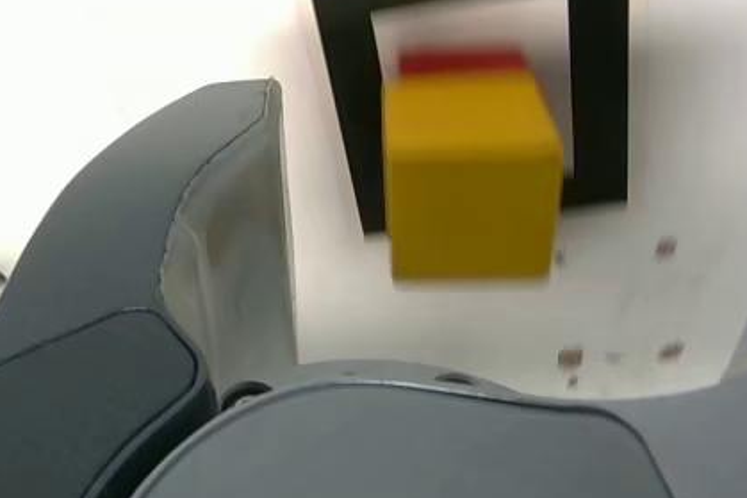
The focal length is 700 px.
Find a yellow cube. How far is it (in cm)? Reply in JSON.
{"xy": [475, 150], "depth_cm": 18.4}
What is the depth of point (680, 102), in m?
0.231
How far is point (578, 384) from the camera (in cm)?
30.3
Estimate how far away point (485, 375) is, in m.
0.306
